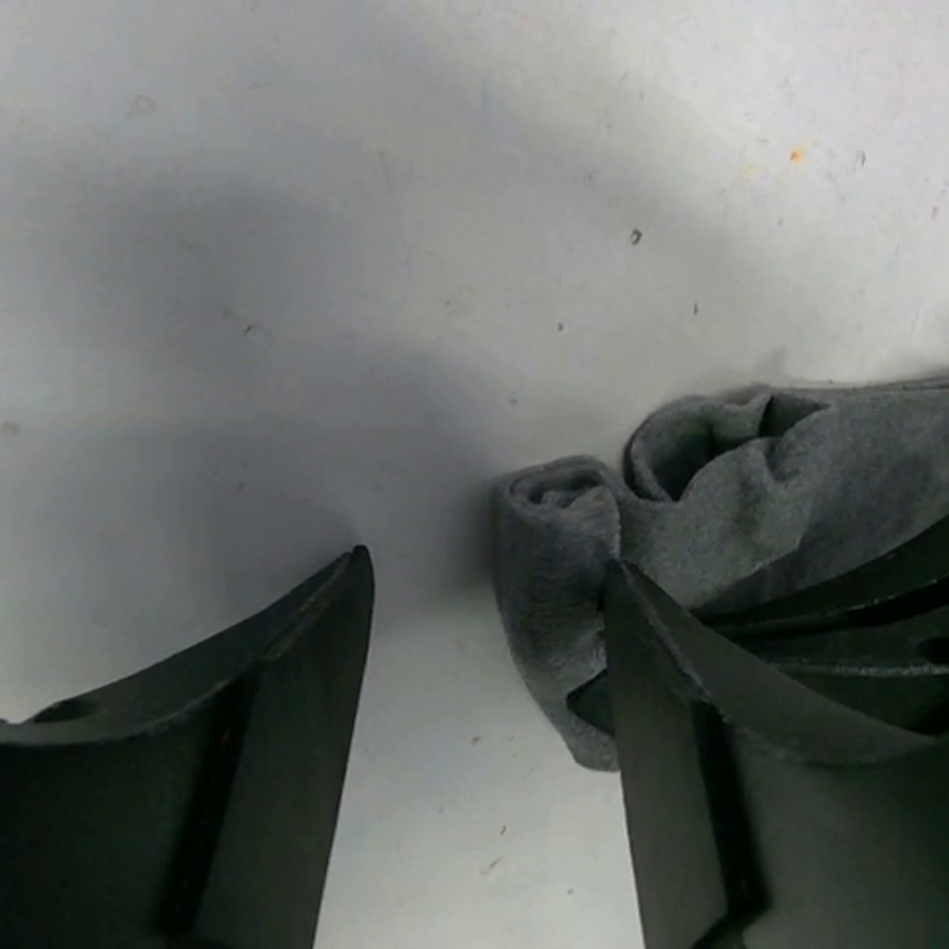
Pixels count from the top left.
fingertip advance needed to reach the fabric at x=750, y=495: 2.7 cm.
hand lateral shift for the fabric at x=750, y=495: 5.8 cm to the right.
